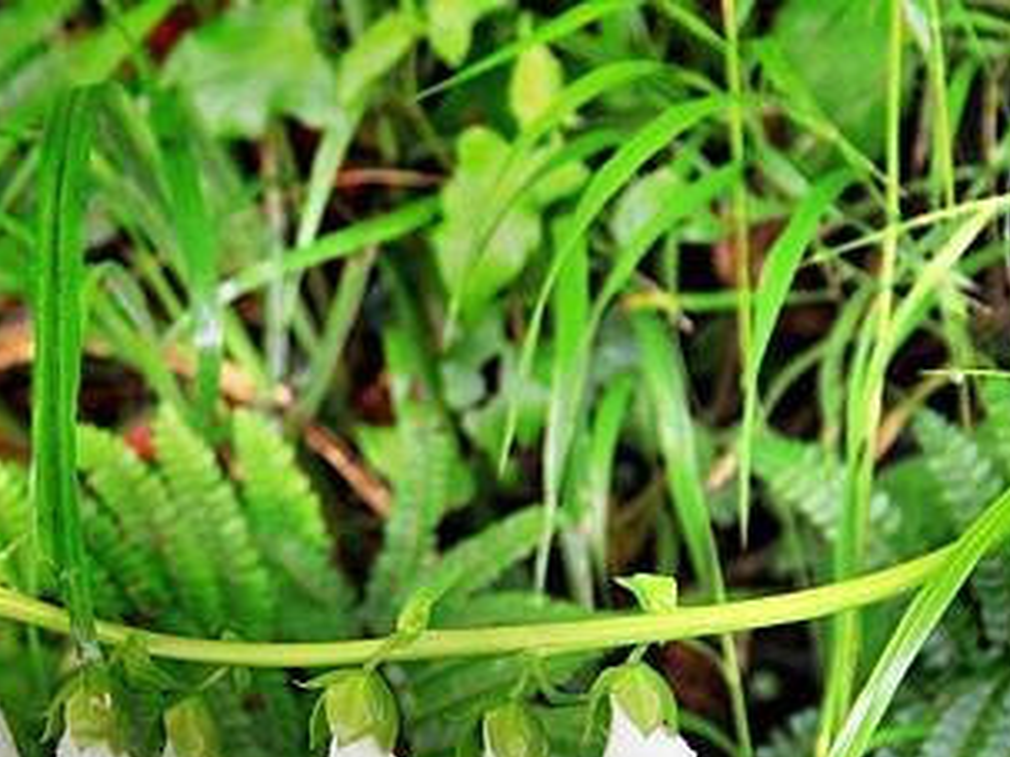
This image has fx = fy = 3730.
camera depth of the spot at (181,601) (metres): 0.712
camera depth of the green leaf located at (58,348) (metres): 0.593
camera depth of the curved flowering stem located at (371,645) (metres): 0.593
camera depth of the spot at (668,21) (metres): 0.754
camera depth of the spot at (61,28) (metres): 0.809
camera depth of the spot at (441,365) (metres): 0.774
